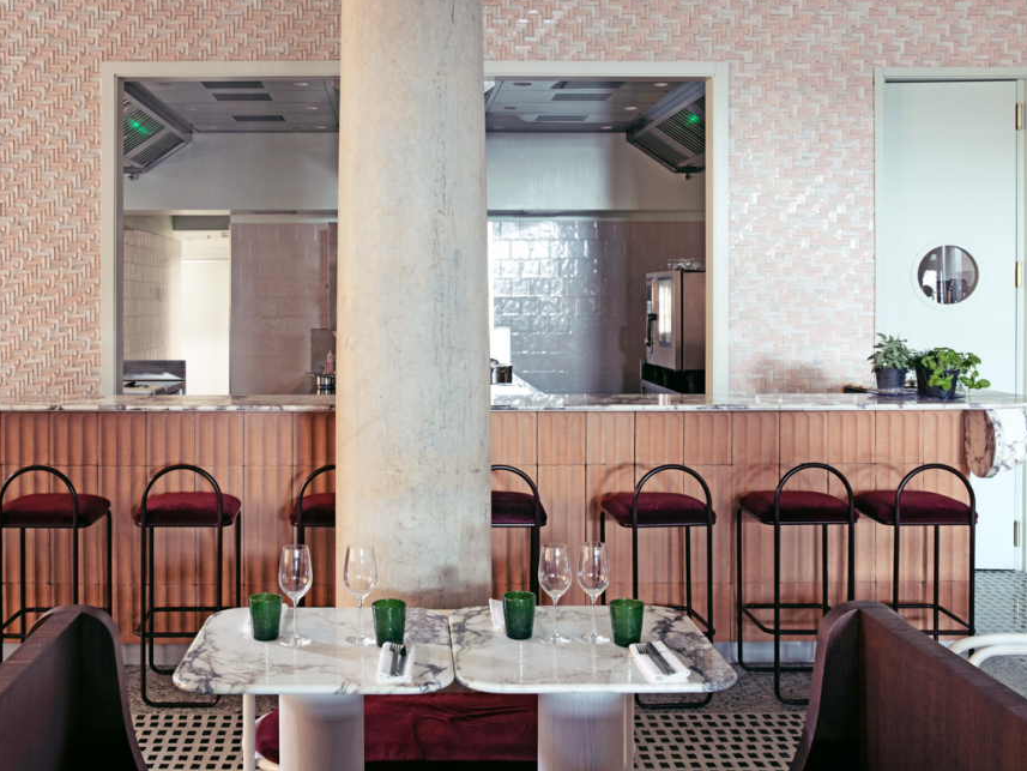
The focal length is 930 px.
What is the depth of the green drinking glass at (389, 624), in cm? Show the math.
Edges: (389, 598), (389, 641)
Actual span: about 9.8 cm
Span in pixels = 641 - 598 = 43 px
Distance from the camera = focal length * actual span / span in pixels = 930 * 9.8 / 43 = 212.0 cm
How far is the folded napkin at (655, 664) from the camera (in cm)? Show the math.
Edges: (629, 645), (686, 681)
Actual span: about 14.1 cm
Span in pixels = sqrt((686 - 629)^2 + (681 - 645)^2) = 67 px
Distance from the camera = focal length * actual span / span in pixels = 930 * 14.1 / 67 = 195.7 cm
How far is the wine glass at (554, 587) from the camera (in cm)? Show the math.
Edges: (555, 543), (555, 644)
Actual span: about 24.2 cm
Span in pixels = 644 - 543 = 101 px
Distance from the camera = focal length * actual span / span in pixels = 930 * 24.2 / 101 = 222.8 cm
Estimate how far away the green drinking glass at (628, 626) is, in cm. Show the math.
Edges: (626, 598), (626, 647)
Actual span: about 11.1 cm
Span in pixels = 647 - 598 = 49 px
Distance from the camera = focal length * actual span / span in pixels = 930 * 11.1 / 49 = 210.7 cm
